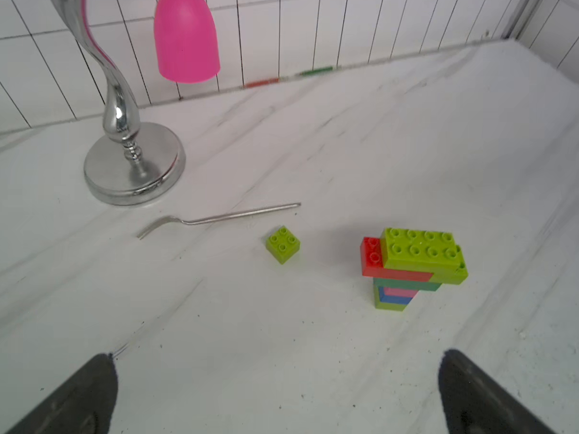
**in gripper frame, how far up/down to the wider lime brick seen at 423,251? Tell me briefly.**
It's 10.3 centimeters down.

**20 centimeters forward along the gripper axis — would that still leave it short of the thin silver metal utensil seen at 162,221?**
Yes

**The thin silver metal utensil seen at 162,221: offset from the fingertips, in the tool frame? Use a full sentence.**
Move the gripper 14.6 centimeters to the left, 15.6 centimeters down and 30.9 centimeters forward.

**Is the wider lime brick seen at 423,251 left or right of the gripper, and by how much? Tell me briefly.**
From here, 14.5 centimeters to the right.

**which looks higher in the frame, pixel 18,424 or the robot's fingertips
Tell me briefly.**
In the frame, the robot's fingertips appear higher than pixel 18,424.

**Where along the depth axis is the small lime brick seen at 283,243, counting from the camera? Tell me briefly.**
I'd say 40.4 centimeters.

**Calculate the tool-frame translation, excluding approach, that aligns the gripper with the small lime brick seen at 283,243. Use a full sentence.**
Move the gripper 1.9 centimeters to the right and 15.8 centimeters down.

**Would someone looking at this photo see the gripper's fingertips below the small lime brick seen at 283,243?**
Yes.

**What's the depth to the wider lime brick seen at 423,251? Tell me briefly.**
I'd estimate 30.3 centimeters.

